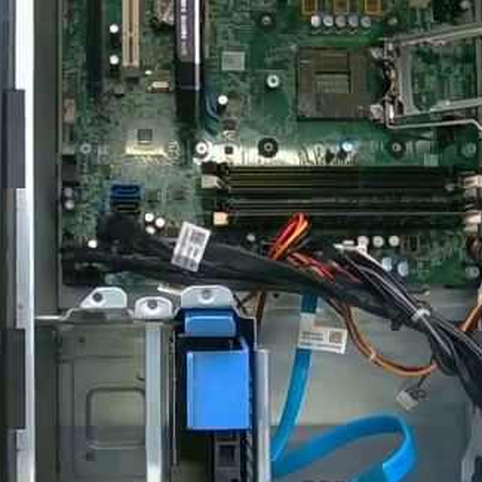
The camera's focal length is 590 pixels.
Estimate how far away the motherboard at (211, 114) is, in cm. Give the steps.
True span ≈ 23.7 cm
Edges: (60, 112), (476, 119)
Apparent span = √((476 − 60)² + (119 − 112)²) = 416 px
Depth = focal length × true span ÷ apparent span = 590 × 23.7 ÷ 416 = 33.6 cm
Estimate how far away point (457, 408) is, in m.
0.354
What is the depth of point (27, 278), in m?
0.185
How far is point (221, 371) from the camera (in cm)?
19.6
